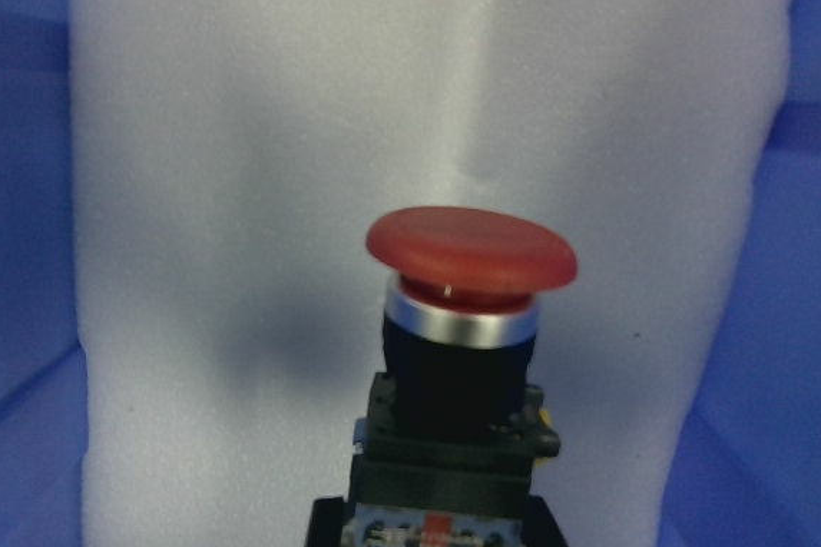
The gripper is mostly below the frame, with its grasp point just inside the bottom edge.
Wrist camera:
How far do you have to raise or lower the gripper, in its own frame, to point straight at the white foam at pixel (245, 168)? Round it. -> 9 centimeters up.
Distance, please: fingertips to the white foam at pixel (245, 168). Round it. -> 11 centimeters.
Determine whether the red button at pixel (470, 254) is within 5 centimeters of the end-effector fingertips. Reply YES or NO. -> NO.
